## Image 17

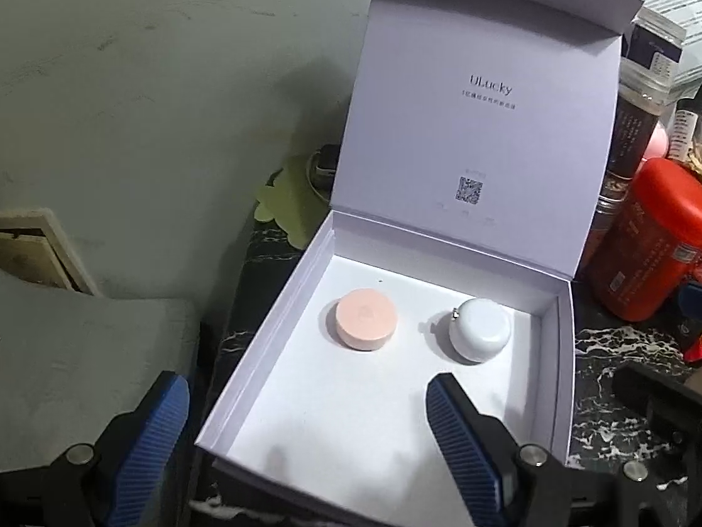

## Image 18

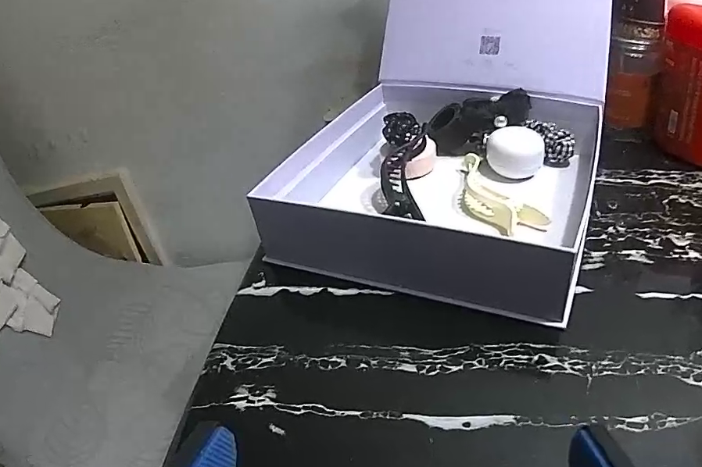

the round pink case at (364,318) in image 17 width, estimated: 0.051 metres
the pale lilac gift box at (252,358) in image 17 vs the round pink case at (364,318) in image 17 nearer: the pale lilac gift box
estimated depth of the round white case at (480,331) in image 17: 0.276 metres
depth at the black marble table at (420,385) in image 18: 0.267 metres
